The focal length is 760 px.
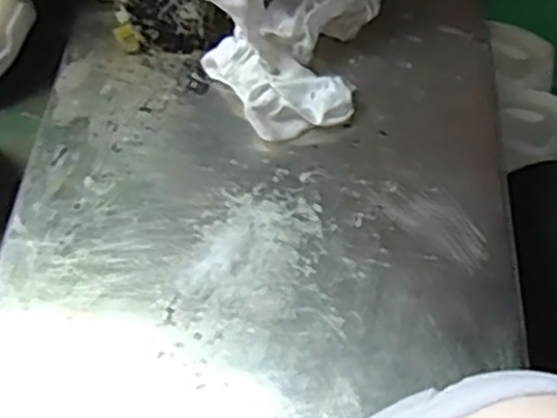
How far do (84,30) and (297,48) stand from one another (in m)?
0.133

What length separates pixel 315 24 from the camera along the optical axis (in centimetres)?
38.1

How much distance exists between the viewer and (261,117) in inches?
14.69

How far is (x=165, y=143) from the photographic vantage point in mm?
390

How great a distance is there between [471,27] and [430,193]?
0.365 feet

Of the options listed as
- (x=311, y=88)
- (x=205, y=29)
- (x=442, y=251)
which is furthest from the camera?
(x=205, y=29)

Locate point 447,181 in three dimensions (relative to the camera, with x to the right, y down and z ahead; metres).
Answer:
(0.079, -0.013, 0.348)

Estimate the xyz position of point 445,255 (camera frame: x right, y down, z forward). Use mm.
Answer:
(74, 20, 328)

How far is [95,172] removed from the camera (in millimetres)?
387

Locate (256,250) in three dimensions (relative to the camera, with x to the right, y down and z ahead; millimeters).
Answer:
(-9, 19, 343)

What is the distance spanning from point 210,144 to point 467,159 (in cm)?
12.8

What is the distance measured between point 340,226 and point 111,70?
166 mm

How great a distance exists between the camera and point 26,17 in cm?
45.1

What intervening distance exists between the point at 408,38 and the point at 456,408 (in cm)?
28.7

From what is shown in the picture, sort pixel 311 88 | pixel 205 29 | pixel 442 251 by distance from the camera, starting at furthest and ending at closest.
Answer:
pixel 205 29 → pixel 311 88 → pixel 442 251

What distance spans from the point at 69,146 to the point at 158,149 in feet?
0.155

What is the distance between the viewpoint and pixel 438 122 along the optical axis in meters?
0.367

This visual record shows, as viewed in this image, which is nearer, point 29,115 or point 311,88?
point 311,88

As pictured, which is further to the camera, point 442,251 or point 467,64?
point 467,64

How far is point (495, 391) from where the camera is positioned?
0.150m

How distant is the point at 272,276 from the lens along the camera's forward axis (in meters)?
0.336

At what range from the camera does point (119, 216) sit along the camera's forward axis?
368 mm
